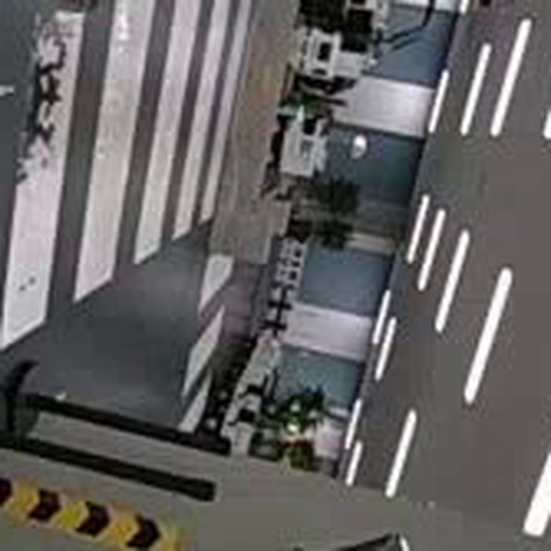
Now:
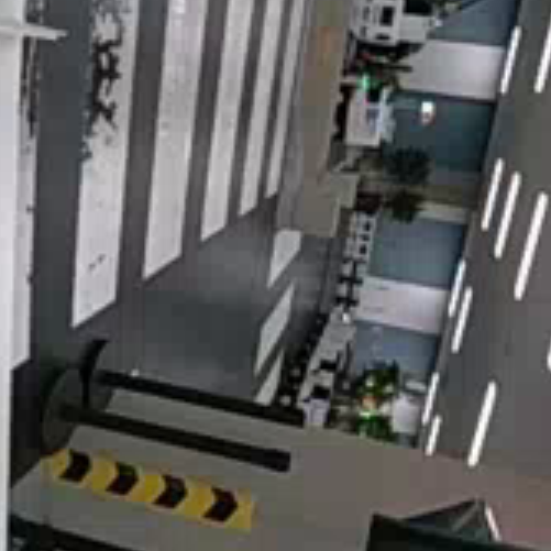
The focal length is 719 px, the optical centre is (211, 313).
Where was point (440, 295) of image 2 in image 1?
[366, 322]
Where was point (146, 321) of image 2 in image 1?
[75, 344]
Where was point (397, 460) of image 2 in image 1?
[318, 490]
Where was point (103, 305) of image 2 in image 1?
[32, 327]
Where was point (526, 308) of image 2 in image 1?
[446, 341]
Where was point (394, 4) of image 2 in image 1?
[331, 41]
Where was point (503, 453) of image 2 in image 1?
[420, 481]
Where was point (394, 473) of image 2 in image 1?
[315, 504]
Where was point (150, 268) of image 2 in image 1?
[81, 291]
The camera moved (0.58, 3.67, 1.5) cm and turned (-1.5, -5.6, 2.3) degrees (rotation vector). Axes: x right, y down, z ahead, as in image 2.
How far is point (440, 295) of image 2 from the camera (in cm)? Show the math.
In image 1: (366, 322)
Lens distortion: small
With the camera's turn undone = (366, 322) rotated by (1.5, 5.6, -2.3) degrees = (441, 295)
Parallax in x = 441 - 440 = 1 px, too small to triangulate
Depth by eye ≈ 1483.7 cm
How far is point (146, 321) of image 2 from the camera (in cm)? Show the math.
In image 1: (75, 344)
Lens distortion: small
With the camera's turn undone = (75, 344) rotated by (1.5, 5.6, -2.3) degrees = (148, 329)
Parallax in y = 329 - 321 = 8 px, too small to triangulate
Depth by eye ≈ 356.9 cm
